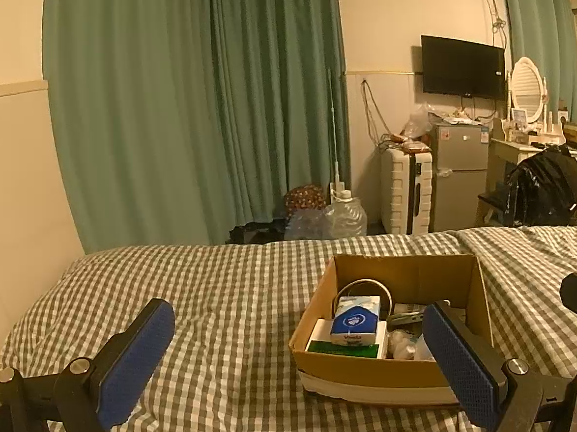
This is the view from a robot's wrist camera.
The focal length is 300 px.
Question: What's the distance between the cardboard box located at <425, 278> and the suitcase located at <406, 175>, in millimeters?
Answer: 1483

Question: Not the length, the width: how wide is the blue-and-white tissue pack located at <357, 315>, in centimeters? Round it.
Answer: 5

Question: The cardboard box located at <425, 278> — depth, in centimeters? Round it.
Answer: 41

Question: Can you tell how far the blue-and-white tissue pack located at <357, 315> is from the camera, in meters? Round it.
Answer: 0.34

